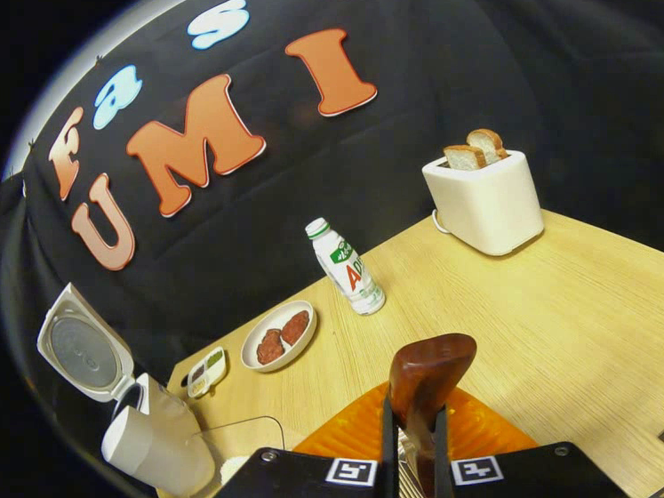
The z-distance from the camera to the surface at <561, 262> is 280 mm.
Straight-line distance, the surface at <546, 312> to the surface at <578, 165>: 627 mm.
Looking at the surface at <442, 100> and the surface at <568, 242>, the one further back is the surface at <442, 100>.
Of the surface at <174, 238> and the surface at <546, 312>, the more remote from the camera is the surface at <174, 238>.
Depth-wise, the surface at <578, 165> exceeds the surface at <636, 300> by 371 mm.
